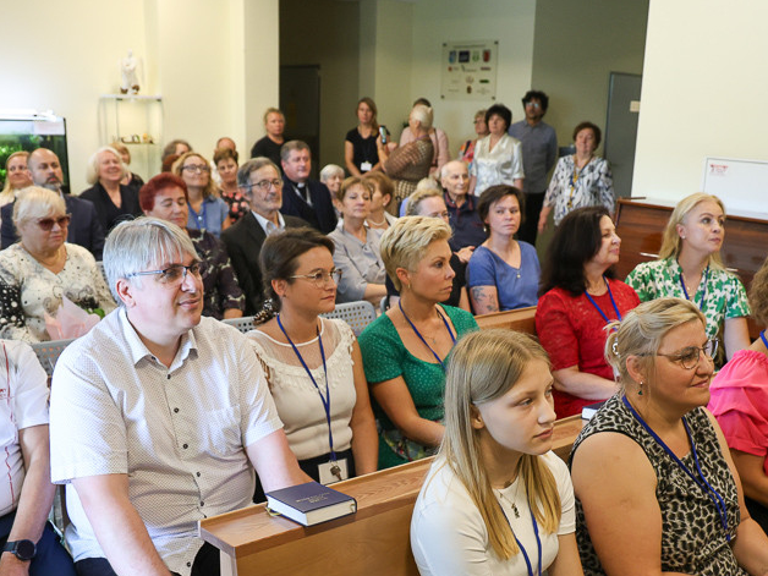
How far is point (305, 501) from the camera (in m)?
1.62
